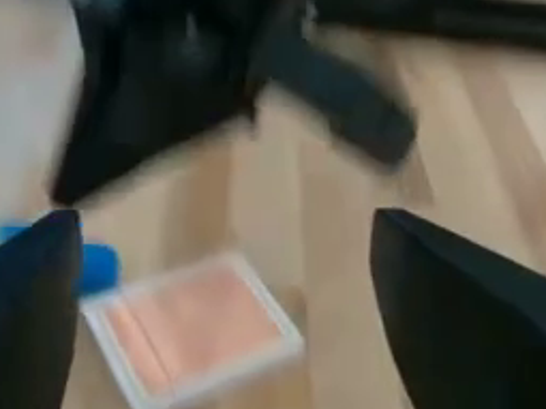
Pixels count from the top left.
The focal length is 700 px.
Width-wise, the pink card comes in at 9.4 centimeters.
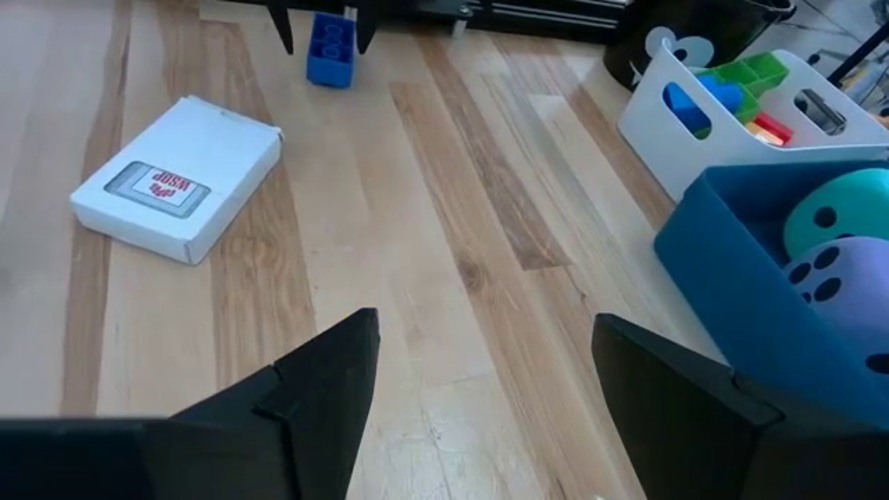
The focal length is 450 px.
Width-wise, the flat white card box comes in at 6.7 centimeters.
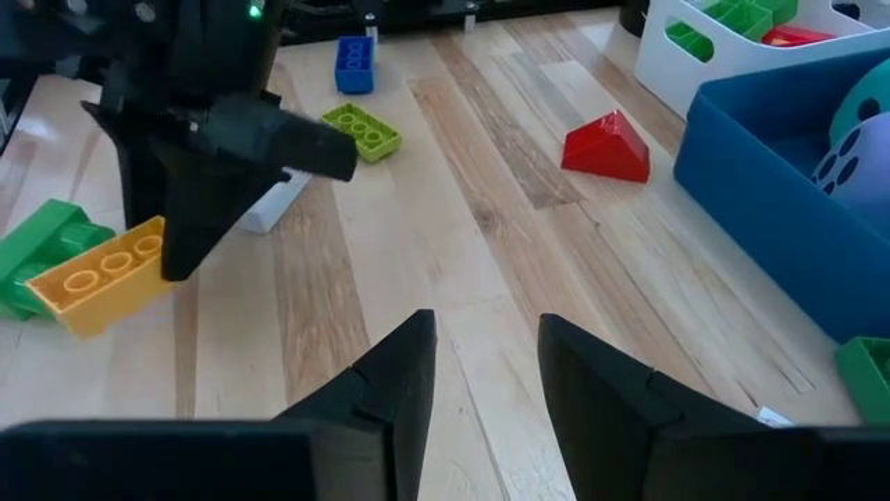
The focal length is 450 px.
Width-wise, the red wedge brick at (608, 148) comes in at 6.1 centimeters.
